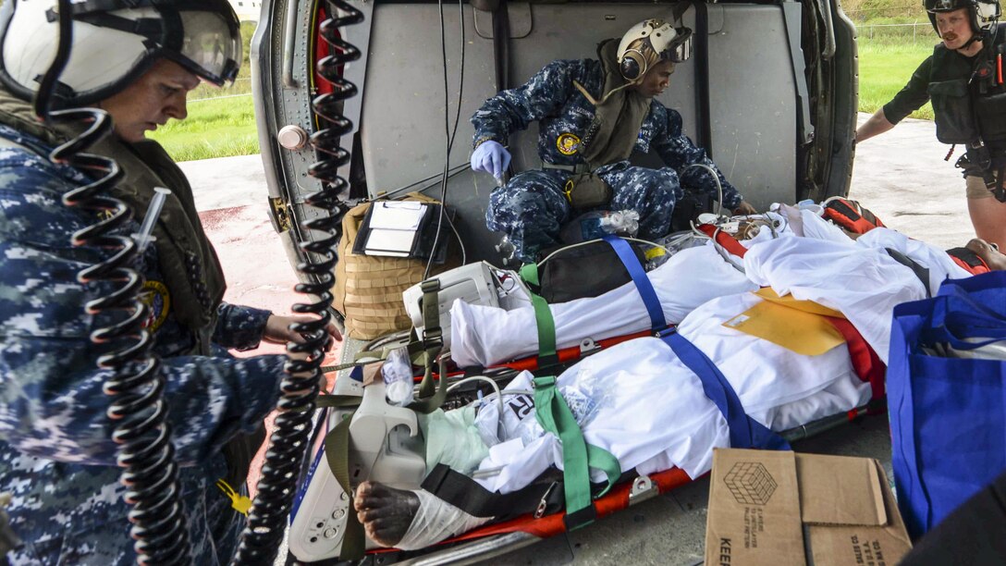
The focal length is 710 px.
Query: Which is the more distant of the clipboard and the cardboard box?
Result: clipboard
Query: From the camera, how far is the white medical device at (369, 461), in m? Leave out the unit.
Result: 1.34
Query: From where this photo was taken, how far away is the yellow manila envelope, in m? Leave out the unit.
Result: 1.53
